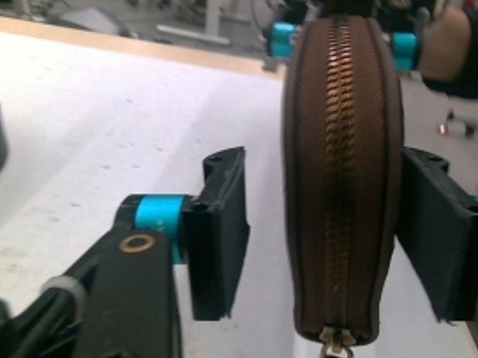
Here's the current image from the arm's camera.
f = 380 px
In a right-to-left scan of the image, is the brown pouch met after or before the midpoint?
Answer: Before
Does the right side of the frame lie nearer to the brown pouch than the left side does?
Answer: Yes
